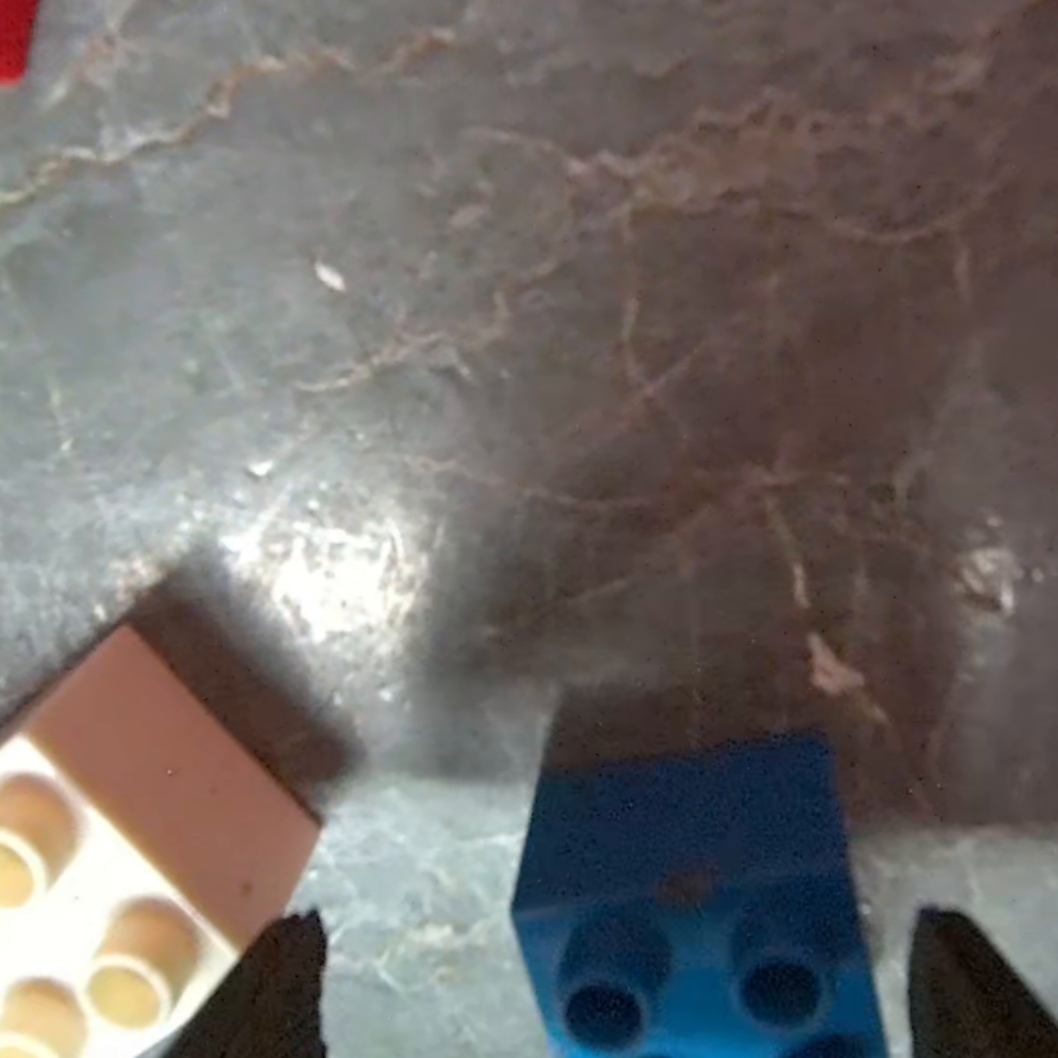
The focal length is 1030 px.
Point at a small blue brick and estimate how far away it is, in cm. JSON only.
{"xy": [685, 911], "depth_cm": 9.3}
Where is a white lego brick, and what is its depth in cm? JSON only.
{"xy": [117, 772], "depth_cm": 10.1}
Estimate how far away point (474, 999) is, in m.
0.124
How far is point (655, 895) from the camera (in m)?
0.094
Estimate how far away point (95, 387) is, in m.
0.104
